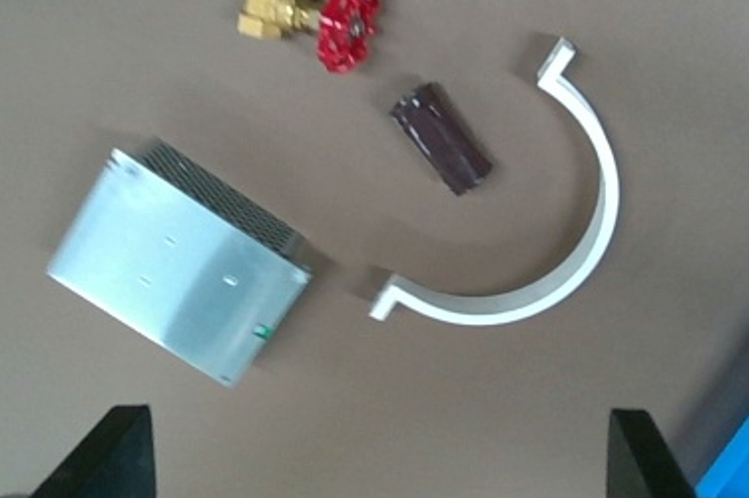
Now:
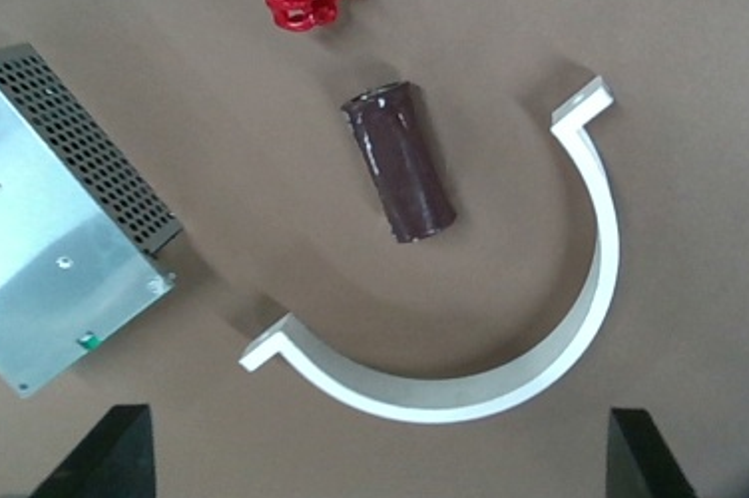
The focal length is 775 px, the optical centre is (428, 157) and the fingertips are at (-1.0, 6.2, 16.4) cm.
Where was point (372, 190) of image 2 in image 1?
[427, 166]
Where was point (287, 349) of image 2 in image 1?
[402, 297]
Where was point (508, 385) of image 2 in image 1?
[565, 276]
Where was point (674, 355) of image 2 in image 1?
[679, 221]
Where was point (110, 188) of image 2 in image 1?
[245, 219]
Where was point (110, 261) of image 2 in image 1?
[262, 270]
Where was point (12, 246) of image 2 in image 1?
[191, 280]
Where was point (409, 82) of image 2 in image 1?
[431, 82]
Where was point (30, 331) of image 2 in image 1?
[220, 337]
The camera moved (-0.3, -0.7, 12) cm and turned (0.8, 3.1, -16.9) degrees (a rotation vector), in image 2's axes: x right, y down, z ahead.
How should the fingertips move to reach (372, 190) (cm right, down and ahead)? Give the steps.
Same point in image 1: (427, 166)
Lens distortion: small
With the camera's turn undone = (427, 166) rotated by (-0.8, -3.1, 16.9) degrees = (381, 170)
Parallax in y = 170 - 190 = -20 px
Pixels from centre = 170 - 157 = 13 px
Depth = (focal length · move down - pixels from centre · move ahead) / parallax = (775 · (-0.7) - 13 · 12) / (-20) = (-542.5 - 156) / (-20) = -698.5 / (-20) = 34.9 cm
Right of the camera = (x - centre x) · depth / focal length = (372 - 428) · 34.9 / 775 = -2.5 cm
Down from the camera = (y - centre y) · depth / focal length = (190 - 157) · 34.9 / 775 = 1.5 cm
From the fingertips = (right, down, depth) - fingertips = (-2.5, 1.5, 34.9) - (-1.0, 6.2, 16.4) = (-1.5, -4.7, 18.5) cm
Is that point where the fingertips would close? no
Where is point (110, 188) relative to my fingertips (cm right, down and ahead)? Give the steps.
Same point in image 1: (245, 219)
Lens distortion: small
With the camera's turn undone = (245, 219) rotated by (-0.8, -3.1, 16.9) degrees = (189, 168)
Parallax in x = 189 - 110 = 79 px
Pixels from centre = 189 - 428 = -239 px
Depth = (focal length · move right - pixels from centre · move ahead) / parallax = (775 · (-0.3) - (-239) · 12) / 79 = (-232.5 - (-2868)) / 79 = 2635.5 / 79 = 33.4 cm
Right of the camera = (x - centre x) · depth / focal length = (110 - 428) · 33.4 / 775 = -13.7 cm
Down from the camera = (y - centre y) · depth / focal length = (188 - 157) · 33.4 / 775 = 1.3 cm
From the fingertips = (right, down, depth) - fingertips = (-13.7, 1.3, 33.4) - (-1.0, 6.2, 16.4) = (-12.7, -4.9, 17.0) cm
Is that point where the fingertips would close? no
